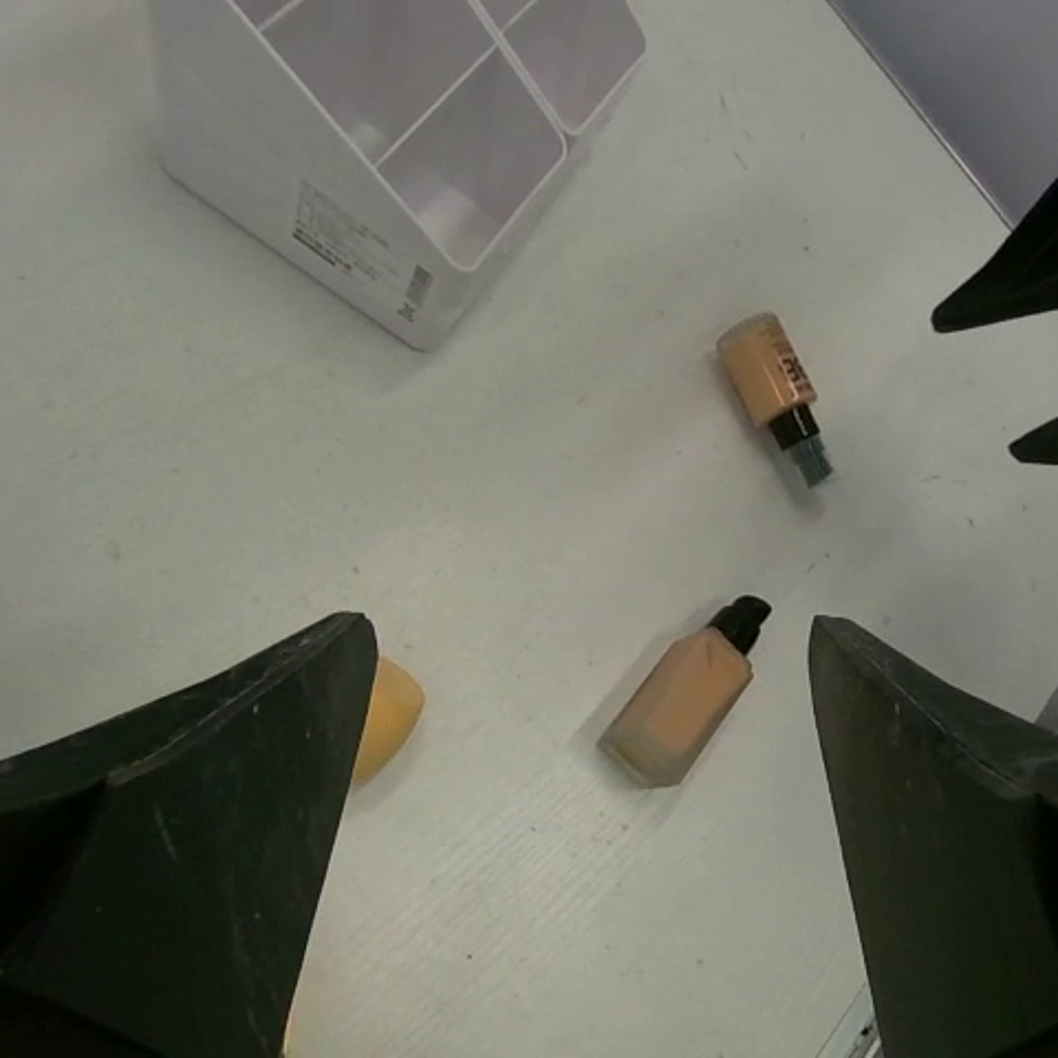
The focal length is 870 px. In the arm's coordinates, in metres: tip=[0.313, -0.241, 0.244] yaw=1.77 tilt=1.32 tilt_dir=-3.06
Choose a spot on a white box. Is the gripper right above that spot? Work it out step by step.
White box: pixel (349, 177)
Spot straight below the gripper: (368, 787)
Error right in the image ≈ -0.047 m
Error up in the image ≈ 0.210 m
Image right, in the arm's axes = (cos(yaw), sin(yaw)) = (cos(1.77), sin(1.77)) = (-0.198, 0.980)
Image up, in the arm's axes = (-sin(yaw), cos(yaw)) = (-0.980, -0.198)
Move = error right × image right + error up × image up = -0.047 × (-0.198, 0.980) + 0.210 × (-0.980, -0.198) = (-0.196, -0.088) m
Target = tip + move = (0.313, -0.241) + (-0.196, -0.088) = (0.117, -0.329) m
Length of the move = √((-0.196)² + (-0.088)²) = 0.215 m
Lined up (within 0.02 m)? 0.215 ≥ 0.02, so no
